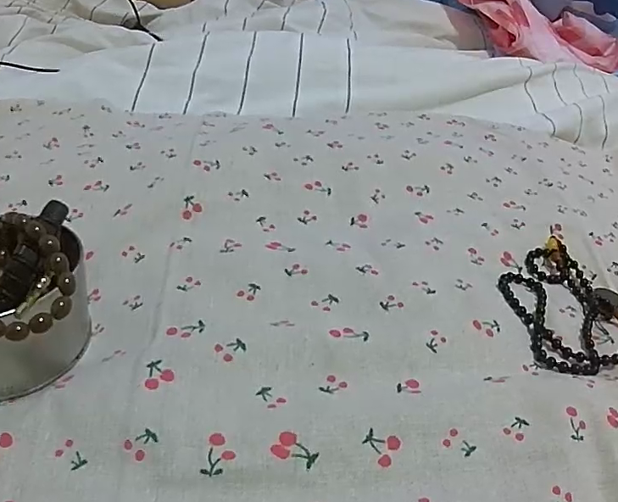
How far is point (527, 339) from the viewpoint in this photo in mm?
272

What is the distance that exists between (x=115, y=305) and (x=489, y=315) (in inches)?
8.00

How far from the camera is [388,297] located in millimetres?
279

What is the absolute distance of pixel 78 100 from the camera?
0.483 meters

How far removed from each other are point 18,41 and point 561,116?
0.721 m

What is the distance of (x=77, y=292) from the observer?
0.712 ft

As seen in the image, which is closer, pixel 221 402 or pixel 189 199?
pixel 221 402

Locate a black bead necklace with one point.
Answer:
[568, 313]

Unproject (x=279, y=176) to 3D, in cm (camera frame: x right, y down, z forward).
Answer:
(-2.0, -5.3, 37.3)

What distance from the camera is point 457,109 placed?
563 mm

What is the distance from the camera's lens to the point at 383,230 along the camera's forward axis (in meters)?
0.339

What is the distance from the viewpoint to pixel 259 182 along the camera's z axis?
1.196 ft

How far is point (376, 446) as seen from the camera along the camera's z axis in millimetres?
195

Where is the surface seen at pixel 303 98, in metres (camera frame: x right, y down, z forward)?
(-0.001, -0.164, 0.544)

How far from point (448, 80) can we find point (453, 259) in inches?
13.63

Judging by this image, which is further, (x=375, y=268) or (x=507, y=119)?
(x=507, y=119)

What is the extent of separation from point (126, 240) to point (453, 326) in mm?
194

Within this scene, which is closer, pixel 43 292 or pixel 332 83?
pixel 43 292
